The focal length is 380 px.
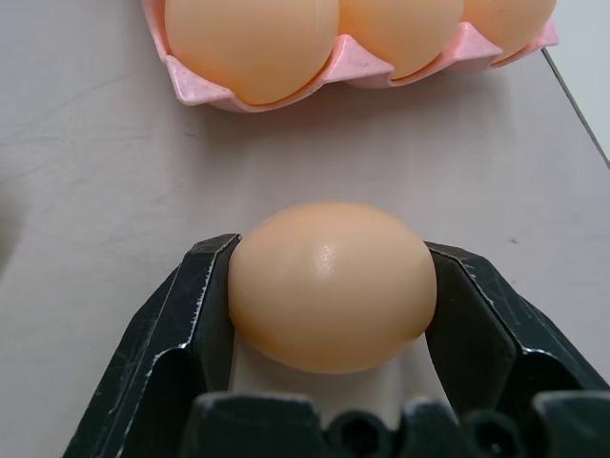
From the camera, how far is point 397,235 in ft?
0.27

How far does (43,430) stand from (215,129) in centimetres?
8.8

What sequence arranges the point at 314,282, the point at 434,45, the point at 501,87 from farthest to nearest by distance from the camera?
the point at 501,87 → the point at 434,45 → the point at 314,282

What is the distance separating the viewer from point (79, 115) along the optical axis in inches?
4.20

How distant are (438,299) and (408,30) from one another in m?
0.07

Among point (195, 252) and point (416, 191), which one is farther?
point (416, 191)

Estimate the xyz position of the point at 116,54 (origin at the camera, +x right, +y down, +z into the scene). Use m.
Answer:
(-0.058, -0.055, 0.117)

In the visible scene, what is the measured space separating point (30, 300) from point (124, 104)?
0.198 feet

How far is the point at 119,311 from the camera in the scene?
0.09 m

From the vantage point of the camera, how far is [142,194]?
104 millimetres

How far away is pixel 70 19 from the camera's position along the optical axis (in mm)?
116

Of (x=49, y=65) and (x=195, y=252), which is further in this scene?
(x=49, y=65)

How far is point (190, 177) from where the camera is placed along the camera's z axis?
0.361 feet

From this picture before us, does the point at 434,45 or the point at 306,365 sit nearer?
the point at 306,365

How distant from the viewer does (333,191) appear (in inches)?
4.74

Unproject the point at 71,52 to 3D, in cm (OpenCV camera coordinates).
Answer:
(-7.0, -5.4, 11.3)

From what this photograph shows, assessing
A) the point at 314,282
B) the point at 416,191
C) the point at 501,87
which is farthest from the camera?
the point at 501,87

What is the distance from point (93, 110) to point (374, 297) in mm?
95

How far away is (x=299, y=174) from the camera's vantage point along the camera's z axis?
0.12m

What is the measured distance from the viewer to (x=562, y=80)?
0.18 meters

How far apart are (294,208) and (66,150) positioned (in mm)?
67

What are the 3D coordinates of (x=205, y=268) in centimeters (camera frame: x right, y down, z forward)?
(-2.0, 0.8, 7.8)

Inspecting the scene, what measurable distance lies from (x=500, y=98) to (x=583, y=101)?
0.05 m
